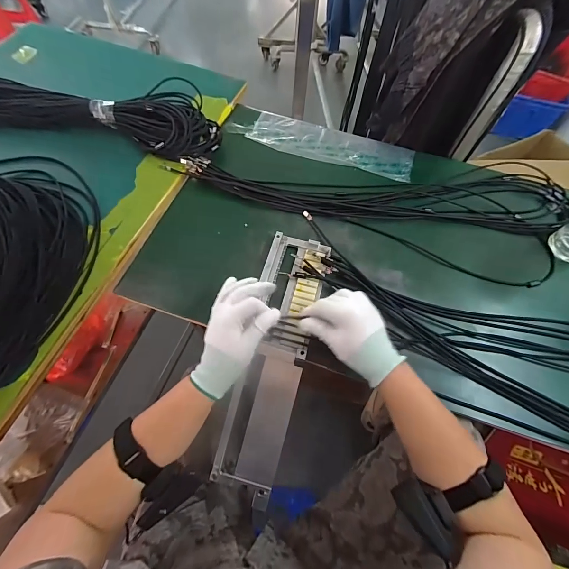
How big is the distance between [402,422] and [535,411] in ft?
0.736

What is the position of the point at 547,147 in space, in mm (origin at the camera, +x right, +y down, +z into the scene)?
(1160, -603, 1337)

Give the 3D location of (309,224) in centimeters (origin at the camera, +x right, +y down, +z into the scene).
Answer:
(4.6, -10.7, 54.6)

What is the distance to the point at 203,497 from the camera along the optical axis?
0.506 m

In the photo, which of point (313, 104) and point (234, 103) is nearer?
point (234, 103)

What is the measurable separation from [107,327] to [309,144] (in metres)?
0.656

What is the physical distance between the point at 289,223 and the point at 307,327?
227mm

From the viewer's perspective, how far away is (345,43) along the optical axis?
73.87 inches

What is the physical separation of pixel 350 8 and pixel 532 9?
3.002ft

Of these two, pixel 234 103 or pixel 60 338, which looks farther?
pixel 234 103

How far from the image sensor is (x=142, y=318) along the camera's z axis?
80.6 centimetres

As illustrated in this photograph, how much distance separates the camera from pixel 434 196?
0.577 metres

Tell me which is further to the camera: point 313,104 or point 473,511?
point 313,104

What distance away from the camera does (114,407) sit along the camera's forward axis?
2.490ft

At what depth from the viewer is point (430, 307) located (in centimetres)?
47.7

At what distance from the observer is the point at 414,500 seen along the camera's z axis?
12.99 inches

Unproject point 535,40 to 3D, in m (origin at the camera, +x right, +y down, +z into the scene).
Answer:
(0.370, -0.360, 0.447)

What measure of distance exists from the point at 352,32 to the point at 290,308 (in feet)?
4.067

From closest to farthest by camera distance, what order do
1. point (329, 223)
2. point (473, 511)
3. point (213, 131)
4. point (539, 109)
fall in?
point (473, 511) < point (329, 223) < point (213, 131) < point (539, 109)

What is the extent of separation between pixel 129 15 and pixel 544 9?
8.378 feet

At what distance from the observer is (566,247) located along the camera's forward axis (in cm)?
53.6

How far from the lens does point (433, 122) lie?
633 millimetres

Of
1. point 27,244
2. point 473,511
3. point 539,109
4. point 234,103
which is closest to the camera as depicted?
point 473,511
